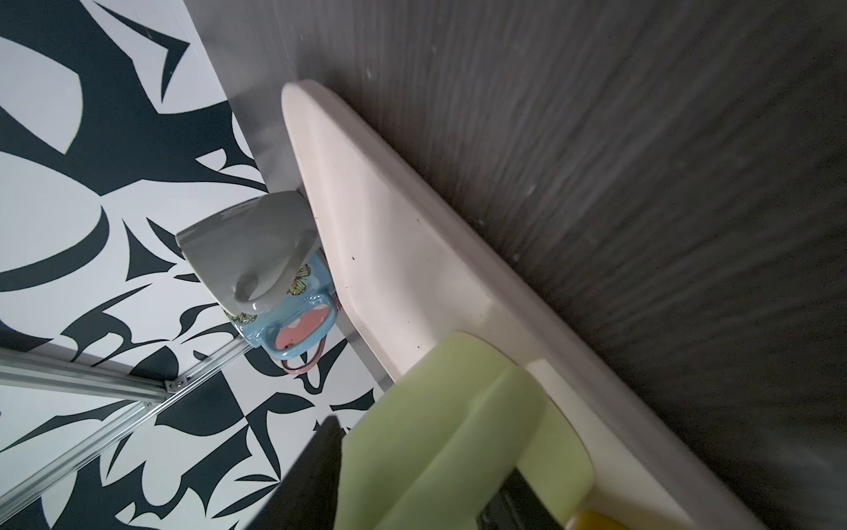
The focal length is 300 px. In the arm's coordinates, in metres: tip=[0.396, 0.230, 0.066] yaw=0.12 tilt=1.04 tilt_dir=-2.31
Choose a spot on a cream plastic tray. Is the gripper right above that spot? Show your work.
Cream plastic tray: pixel (413, 256)
Spot straight below the gripper: (409, 436)
Gap right in the picture ~ -0.052 m
Gap up in the picture ~ -0.008 m (measured in the arm's xy plane; from this camera angle, the point appears above the landing spot)
Picture right, in the arm's axes = (cos(yaw), sin(yaw)) = (cos(0.12), sin(0.12)) = (0.993, 0.120)
Picture up, in the arm's axes = (-sin(yaw), cos(yaw)) = (-0.120, 0.993)
Move = gap right * picture right + gap up * picture up = -0.052 * (0.993, 0.120) + (-0.008) * (-0.120, 0.993) = (-0.051, -0.014) m
Goal = tip + move = (0.396, 0.230) + (-0.051, -0.014) = (0.345, 0.216) m
Length of the move = sqrt((-0.051)**2 + (-0.014)**2) = 0.053 m
Lined up (within 0.02 m)? 0.053 >= 0.02, so no
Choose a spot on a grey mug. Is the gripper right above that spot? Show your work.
Grey mug: pixel (237, 247)
Spot straight below the gripper: (409, 436)
Gap right in the picture ~ -0.182 m
Gap up in the picture ~ -0.090 m (measured in the arm's xy plane; from this camera angle, the point appears above the landing spot)
Picture right, in the arm's axes = (cos(yaw), sin(yaw)) = (cos(0.12), sin(0.12)) = (0.993, 0.120)
Picture up, in the arm's axes = (-sin(yaw), cos(yaw)) = (-0.120, 0.993)
Move = gap right * picture right + gap up * picture up = -0.182 * (0.993, 0.120) + (-0.090) * (-0.120, 0.993) = (-0.170, -0.111) m
Goal = tip + move = (0.396, 0.230) + (-0.170, -0.111) = (0.226, 0.119) m
Length of the move = sqrt((-0.170)**2 + (-0.111)**2) = 0.203 m
Lined up (within 0.02 m)? 0.203 >= 0.02, so no
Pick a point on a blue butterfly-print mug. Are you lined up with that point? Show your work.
Blue butterfly-print mug: pixel (297, 333)
Spot straight below the gripper: (409, 436)
Gap right in the picture ~ -0.149 m
Gap up in the picture ~ -0.204 m (measured in the arm's xy plane; from this camera angle, the point appears above the landing spot)
Picture right, in the arm's axes = (cos(yaw), sin(yaw)) = (cos(0.12), sin(0.12)) = (0.993, 0.120)
Picture up, in the arm's axes = (-sin(yaw), cos(yaw)) = (-0.120, 0.993)
Move = gap right * picture right + gap up * picture up = -0.149 * (0.993, 0.120) + (-0.204) * (-0.120, 0.993) = (-0.123, -0.220) m
Goal = tip + move = (0.396, 0.230) + (-0.123, -0.220) = (0.273, 0.010) m
Length of the move = sqrt((-0.123)**2 + (-0.220)**2) = 0.252 m
Lined up (within 0.02 m)? 0.252 >= 0.02, so no
